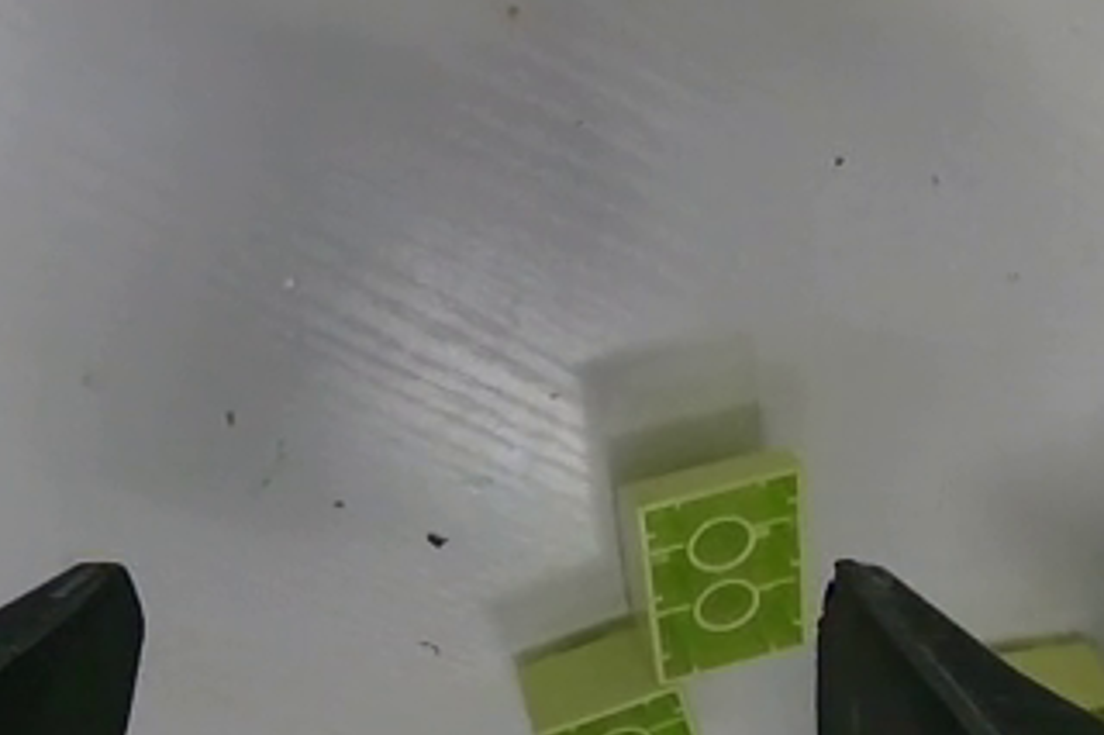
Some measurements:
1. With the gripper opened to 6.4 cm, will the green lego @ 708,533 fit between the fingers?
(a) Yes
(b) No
(a)
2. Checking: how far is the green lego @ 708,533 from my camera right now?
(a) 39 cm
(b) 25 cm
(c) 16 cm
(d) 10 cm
(b)
